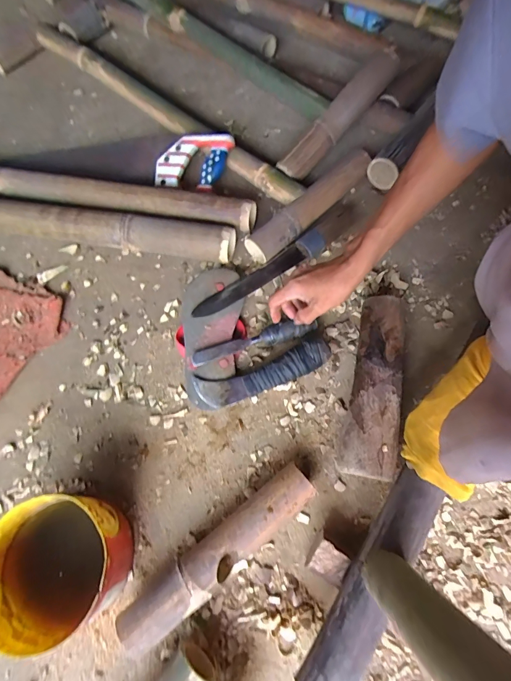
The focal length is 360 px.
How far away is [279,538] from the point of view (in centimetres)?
47.4

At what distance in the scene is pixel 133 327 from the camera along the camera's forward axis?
0.60 meters

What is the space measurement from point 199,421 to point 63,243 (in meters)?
0.41

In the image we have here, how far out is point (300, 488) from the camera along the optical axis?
0.45 metres

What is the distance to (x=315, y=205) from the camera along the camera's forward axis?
1.983ft

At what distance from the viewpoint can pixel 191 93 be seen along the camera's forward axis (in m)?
0.79

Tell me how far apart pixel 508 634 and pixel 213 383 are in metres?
0.47

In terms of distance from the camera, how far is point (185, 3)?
91.6 cm

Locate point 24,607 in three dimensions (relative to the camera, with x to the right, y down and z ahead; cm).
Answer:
(-26.9, 31.1, 41.6)

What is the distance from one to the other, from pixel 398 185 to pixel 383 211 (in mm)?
30

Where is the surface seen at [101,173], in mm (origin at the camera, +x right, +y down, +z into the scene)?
(-300, -326, 696)

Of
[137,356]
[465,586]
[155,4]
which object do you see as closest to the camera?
[465,586]

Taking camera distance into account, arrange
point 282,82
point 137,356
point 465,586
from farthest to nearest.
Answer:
point 282,82
point 137,356
point 465,586

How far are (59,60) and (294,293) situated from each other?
868 mm

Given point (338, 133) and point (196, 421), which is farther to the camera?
point (338, 133)

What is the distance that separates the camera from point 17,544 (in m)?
0.45

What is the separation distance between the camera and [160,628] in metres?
0.40

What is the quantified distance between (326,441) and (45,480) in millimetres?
408

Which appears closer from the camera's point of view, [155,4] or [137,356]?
[137,356]

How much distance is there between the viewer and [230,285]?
23.11 inches

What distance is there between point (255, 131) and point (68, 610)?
2.729 feet

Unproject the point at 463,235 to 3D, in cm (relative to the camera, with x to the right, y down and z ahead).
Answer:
(36.3, -18.3, 62.5)

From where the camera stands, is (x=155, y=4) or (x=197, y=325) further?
(x=155, y=4)
